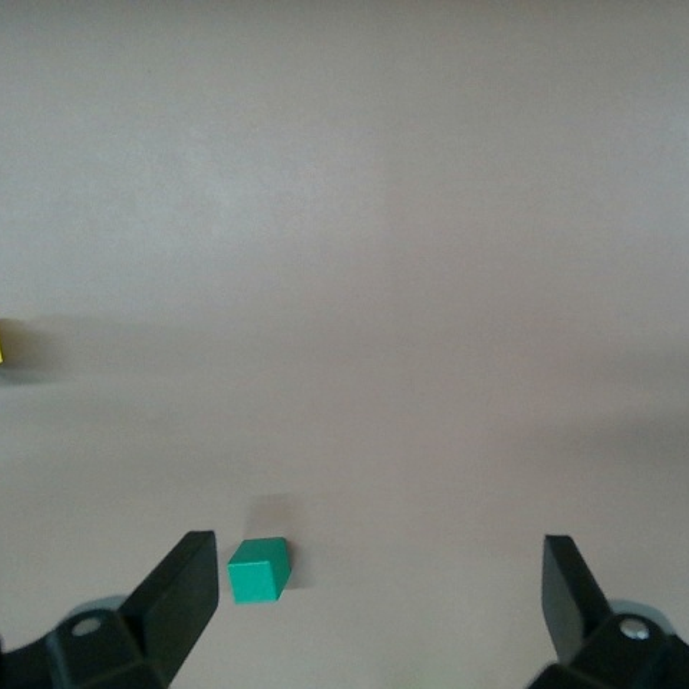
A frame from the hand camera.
I'm curious how wide the blue block at <257, 567> is.
Approx. 6.4 centimetres.
What is the distance between the camera and the blue block at <257, 567>?
Approx. 58.1 centimetres.
